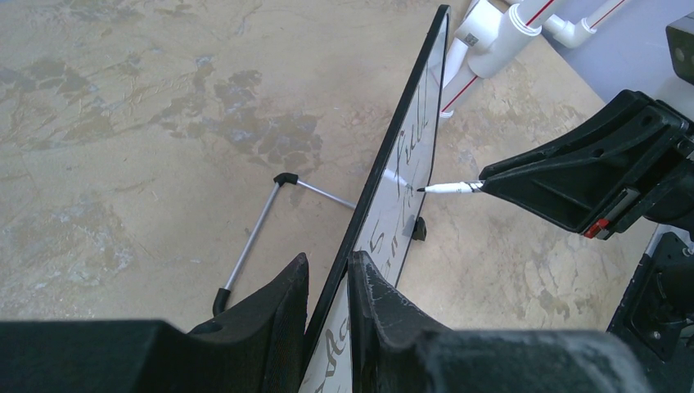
Annotating this image, I draw a line starting at the marker at (x=466, y=187) and ending at the gripper. Does it head right or left?
left

In standard image coordinates, is the x value of the marker at (x=466, y=187) greater than half the image width?
yes

